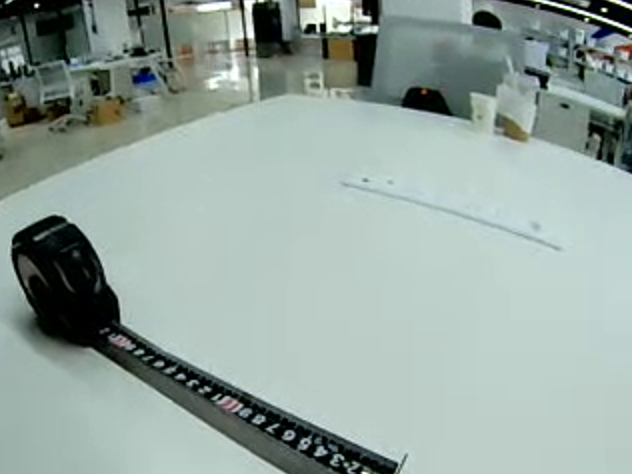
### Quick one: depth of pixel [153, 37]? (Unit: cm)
490.9 cm

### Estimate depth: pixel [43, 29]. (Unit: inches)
170.6 in

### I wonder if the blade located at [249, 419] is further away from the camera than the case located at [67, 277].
No

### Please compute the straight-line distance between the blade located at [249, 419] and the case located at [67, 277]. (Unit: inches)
6.1 in

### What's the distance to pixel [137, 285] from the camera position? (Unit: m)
0.336 m

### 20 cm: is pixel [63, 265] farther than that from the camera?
Yes

